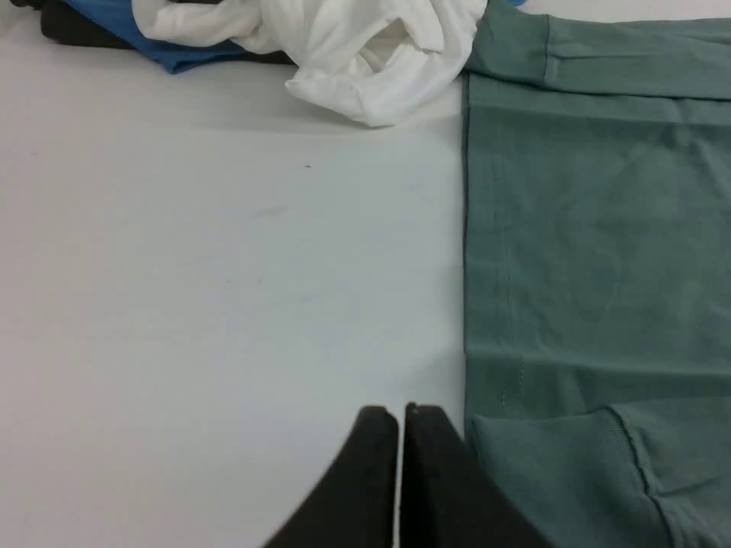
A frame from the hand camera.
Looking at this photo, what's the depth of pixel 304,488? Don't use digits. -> two hundred forty-three millimetres
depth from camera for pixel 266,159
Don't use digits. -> four hundred seven millimetres
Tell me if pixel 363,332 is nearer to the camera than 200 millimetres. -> no
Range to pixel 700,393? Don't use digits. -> two hundred seventy-five millimetres
